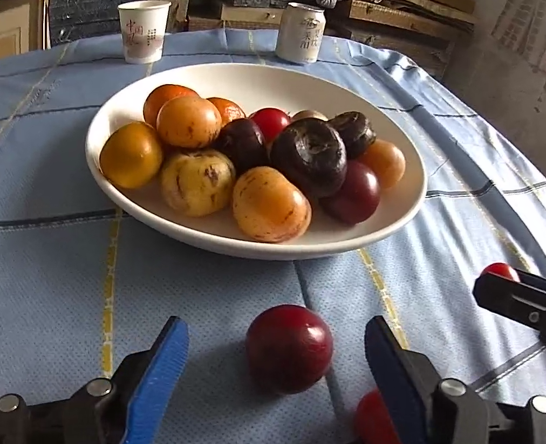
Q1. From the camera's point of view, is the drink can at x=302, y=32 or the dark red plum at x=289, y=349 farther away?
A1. The drink can, I'd say.

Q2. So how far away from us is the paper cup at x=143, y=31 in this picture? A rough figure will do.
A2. It's roughly 35 cm from the lens.

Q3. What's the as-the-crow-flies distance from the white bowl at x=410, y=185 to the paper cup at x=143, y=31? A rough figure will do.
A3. Looks like 37 cm.

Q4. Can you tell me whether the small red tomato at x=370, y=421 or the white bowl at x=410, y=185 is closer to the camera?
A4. Looks like the small red tomato.

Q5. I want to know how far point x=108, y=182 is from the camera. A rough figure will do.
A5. It's about 17 cm away.

